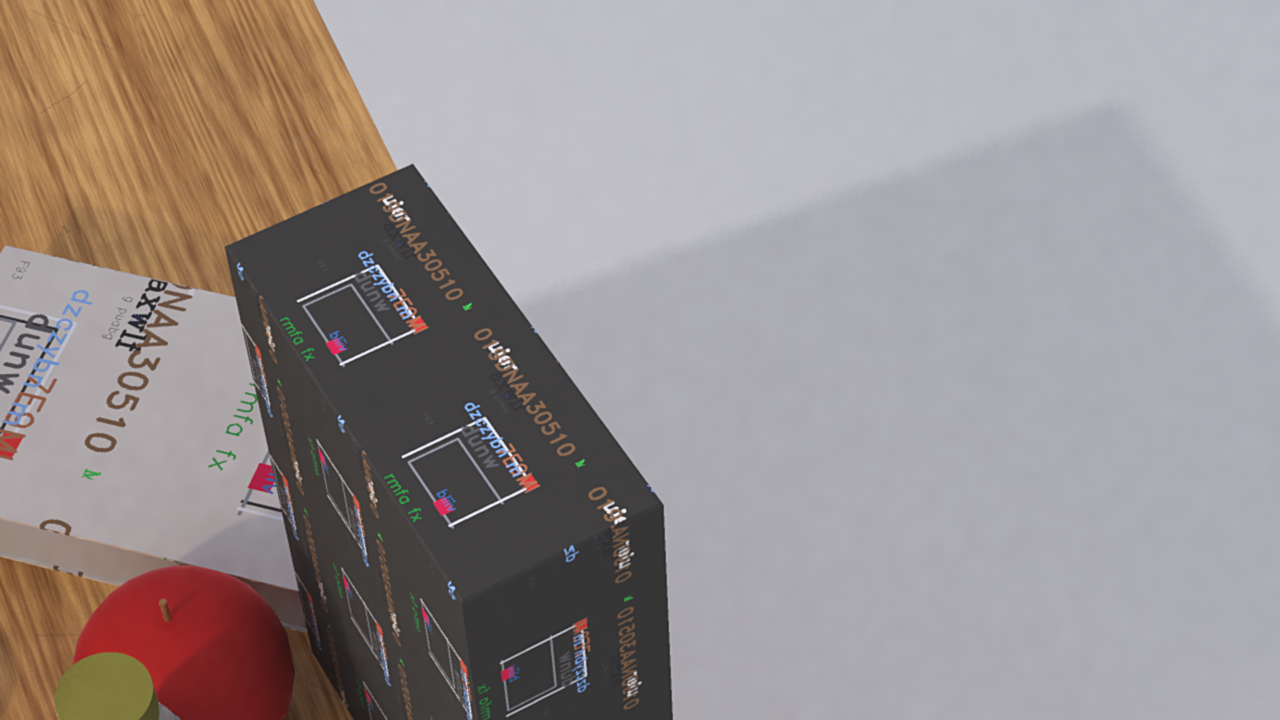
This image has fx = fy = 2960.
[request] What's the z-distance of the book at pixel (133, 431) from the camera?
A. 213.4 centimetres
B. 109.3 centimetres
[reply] B.
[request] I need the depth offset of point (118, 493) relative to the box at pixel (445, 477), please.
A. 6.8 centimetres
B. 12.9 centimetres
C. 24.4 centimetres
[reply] C.
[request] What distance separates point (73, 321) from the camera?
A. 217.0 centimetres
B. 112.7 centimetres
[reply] B.
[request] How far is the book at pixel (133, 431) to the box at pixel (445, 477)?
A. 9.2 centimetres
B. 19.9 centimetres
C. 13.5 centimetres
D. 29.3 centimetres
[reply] D.
